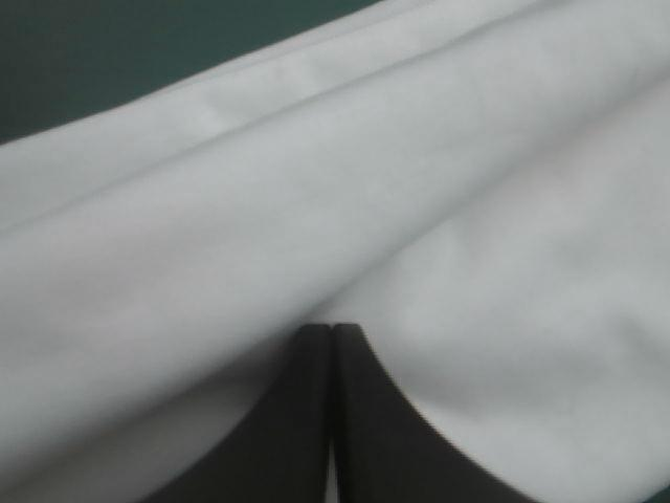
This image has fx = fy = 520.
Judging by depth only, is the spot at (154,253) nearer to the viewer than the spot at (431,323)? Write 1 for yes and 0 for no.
1

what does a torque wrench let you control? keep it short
how tightly a fastener is turned

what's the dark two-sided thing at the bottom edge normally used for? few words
gripping and picking things up

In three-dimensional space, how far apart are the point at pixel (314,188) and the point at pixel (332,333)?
Just about 3.6cm.

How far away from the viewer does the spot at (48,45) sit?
Maybe 11.9cm.

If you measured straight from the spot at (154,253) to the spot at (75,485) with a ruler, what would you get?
Estimated: 5.1cm.

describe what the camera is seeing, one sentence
A close, blurry view of pale folded fabric on a dark greenish surface, with dark gripper fingers reaching in from the bottom edge.

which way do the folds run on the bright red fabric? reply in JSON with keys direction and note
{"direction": "diagonal, lower left to upper right", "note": "the fabric is white or pale grey, not bright red"}

